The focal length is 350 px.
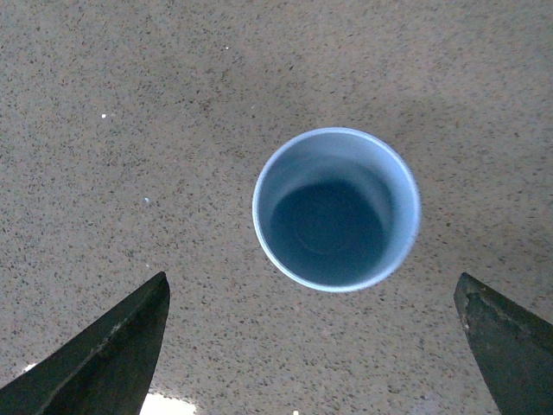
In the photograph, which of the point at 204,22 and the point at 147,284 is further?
the point at 204,22

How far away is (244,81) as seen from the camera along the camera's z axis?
29.0 centimetres

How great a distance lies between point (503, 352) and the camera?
81 millimetres

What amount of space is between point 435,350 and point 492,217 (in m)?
0.108

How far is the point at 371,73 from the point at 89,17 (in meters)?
0.260

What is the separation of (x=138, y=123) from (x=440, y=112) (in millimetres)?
249

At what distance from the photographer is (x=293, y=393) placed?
249mm

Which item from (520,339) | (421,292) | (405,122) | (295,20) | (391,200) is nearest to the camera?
(520,339)

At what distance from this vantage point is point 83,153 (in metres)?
0.290

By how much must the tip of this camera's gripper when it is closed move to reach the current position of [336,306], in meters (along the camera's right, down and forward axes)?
(0.036, 0.048, 0.154)

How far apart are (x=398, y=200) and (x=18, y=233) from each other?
295 mm

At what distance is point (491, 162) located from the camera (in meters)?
0.266

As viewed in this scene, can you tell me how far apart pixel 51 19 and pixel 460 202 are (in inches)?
15.46

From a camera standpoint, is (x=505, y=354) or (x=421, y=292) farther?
(x=421, y=292)

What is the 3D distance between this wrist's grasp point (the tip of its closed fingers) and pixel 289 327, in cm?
16.7

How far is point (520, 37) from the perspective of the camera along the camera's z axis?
0.926 feet

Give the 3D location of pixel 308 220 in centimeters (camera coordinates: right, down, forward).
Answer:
(2.5, 0.6, 26.3)

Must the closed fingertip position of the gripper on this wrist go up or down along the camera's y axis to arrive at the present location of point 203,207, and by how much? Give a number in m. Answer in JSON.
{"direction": "up", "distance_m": 0.025}

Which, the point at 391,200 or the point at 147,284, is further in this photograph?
the point at 391,200

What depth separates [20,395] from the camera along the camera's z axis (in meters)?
0.058

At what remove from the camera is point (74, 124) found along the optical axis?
0.968 feet

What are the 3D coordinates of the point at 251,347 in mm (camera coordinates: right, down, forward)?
(-18, 100, 255)

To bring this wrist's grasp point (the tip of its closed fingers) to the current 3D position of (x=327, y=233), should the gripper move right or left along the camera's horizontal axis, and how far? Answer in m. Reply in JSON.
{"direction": "right", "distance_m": 0.030}

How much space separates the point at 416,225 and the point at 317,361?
142 mm

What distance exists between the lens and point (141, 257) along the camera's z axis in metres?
0.272

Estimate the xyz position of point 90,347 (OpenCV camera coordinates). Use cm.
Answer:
(-3.7, 2.7, 6.9)

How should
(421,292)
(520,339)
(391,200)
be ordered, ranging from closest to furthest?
1. (520,339)
2. (391,200)
3. (421,292)
